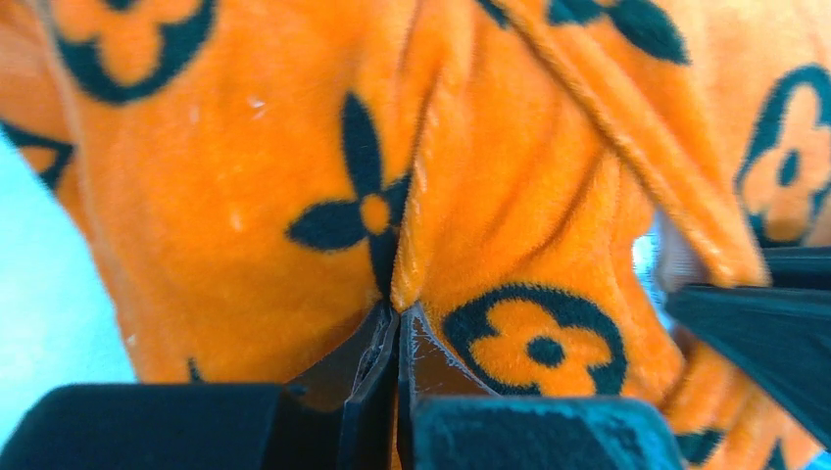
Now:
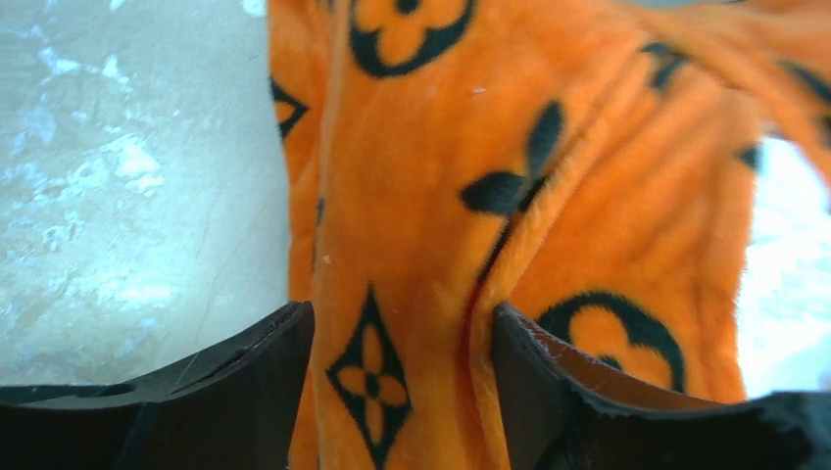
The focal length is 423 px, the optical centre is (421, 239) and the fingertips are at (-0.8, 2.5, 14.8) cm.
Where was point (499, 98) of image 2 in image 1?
[286, 106]
